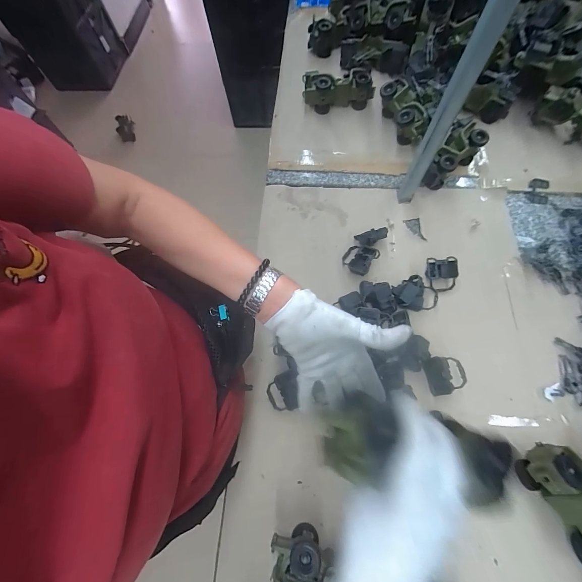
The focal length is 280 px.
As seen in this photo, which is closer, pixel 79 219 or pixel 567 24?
pixel 79 219

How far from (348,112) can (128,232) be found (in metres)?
0.798

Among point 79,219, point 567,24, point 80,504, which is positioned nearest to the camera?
point 80,504

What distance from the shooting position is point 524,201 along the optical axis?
2.342 ft

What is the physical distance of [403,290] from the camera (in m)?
0.572

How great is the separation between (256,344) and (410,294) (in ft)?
1.094

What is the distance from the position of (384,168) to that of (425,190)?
0.404 feet

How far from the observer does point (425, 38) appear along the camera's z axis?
805mm

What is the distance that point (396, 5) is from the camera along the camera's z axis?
2.635 ft

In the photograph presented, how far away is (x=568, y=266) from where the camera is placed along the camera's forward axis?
0.631 meters

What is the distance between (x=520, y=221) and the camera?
69.7cm

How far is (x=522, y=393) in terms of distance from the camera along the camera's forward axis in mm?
541

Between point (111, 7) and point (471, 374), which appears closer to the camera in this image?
point (471, 374)

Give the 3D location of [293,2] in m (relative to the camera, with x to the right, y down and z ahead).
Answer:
(0.009, -1.146, 1.117)

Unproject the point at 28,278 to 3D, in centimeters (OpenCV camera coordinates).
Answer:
(-16.1, -0.8, 17.3)

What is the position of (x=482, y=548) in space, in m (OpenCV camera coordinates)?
(0.314, 0.423, 0.462)

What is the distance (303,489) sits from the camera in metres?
0.503

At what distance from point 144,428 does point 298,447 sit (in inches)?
15.90

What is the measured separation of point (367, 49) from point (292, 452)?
1118 millimetres

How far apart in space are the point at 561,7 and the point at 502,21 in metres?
0.641

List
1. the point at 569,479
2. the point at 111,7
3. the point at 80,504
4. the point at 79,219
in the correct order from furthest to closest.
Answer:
the point at 111,7
the point at 569,479
the point at 79,219
the point at 80,504

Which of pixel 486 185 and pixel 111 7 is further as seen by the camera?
pixel 111 7

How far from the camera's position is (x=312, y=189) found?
75.8 cm
